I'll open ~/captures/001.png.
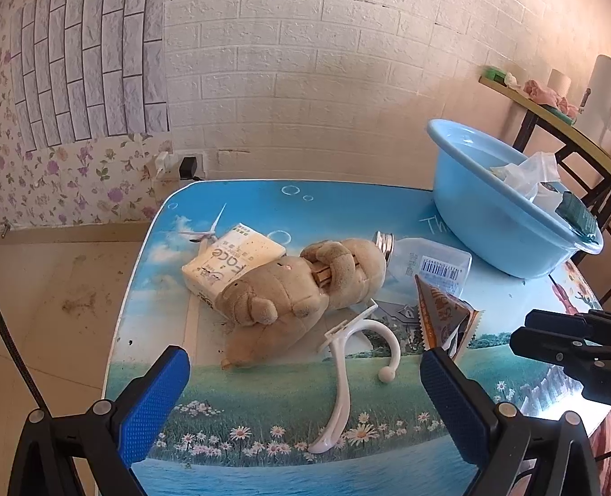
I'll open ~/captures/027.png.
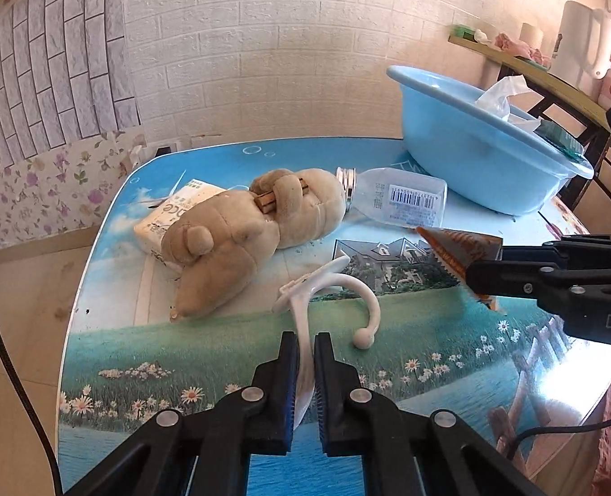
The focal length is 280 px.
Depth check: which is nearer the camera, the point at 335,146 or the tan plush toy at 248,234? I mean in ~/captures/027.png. the tan plush toy at 248,234
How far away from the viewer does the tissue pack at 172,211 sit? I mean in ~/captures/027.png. around 165 millimeters
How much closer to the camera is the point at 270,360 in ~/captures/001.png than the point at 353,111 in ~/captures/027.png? 582 millimeters
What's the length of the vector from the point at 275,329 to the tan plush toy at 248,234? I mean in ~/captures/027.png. around 50 millimeters
